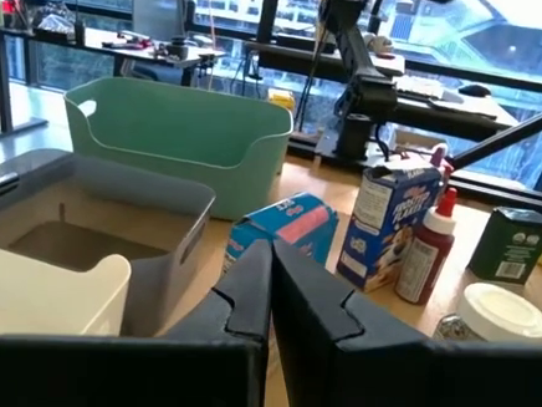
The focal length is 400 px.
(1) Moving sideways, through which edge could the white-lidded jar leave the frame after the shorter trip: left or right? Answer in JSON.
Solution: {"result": "right"}
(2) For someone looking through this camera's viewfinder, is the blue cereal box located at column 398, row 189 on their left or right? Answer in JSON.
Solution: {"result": "right"}
